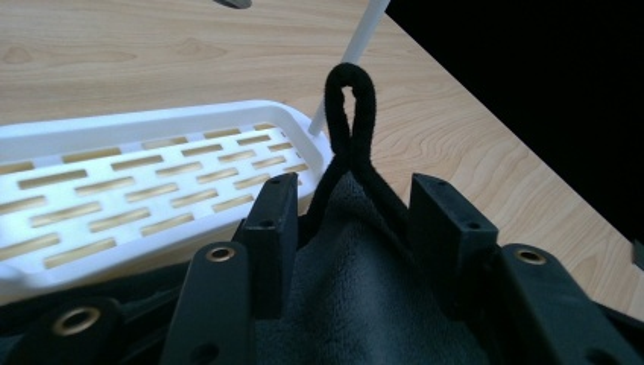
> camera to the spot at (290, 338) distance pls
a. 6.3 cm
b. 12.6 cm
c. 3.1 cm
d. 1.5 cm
b
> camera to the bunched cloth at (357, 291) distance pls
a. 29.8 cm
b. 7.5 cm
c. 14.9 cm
c
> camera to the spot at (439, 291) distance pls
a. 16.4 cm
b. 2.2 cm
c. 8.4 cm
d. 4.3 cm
c
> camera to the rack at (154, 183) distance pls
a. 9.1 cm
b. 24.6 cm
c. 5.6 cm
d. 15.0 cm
d
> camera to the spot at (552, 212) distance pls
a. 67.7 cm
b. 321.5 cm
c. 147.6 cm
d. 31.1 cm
d
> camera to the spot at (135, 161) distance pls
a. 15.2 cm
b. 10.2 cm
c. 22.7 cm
a
